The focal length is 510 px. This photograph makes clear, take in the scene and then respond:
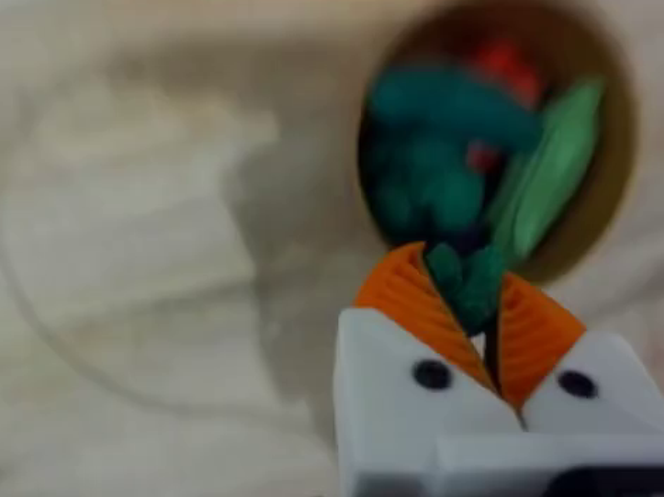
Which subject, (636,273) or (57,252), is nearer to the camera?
(57,252)

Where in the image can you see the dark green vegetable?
(468, 275)

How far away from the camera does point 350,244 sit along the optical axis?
0.342 metres

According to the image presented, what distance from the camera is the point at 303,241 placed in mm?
338

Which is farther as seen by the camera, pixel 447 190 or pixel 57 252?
pixel 57 252

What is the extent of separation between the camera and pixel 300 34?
12.45 inches

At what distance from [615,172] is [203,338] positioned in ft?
0.853

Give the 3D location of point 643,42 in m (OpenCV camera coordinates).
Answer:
(0.205, -0.136, 0.342)

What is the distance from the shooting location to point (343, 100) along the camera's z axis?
32.6 centimetres

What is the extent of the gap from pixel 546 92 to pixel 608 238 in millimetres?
140

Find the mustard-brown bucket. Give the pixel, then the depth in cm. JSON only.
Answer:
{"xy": [623, 148], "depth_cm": 25.4}

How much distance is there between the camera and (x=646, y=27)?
341 millimetres

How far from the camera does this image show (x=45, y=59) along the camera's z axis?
302 millimetres

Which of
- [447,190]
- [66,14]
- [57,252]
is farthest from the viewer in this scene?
[57,252]

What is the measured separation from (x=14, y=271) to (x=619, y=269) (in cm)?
40.7

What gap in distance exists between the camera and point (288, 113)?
1.061ft

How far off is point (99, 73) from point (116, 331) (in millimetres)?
161

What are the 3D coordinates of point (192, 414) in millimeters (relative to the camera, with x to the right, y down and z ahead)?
(-95, 113, 346)

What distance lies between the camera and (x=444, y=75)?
0.224 meters
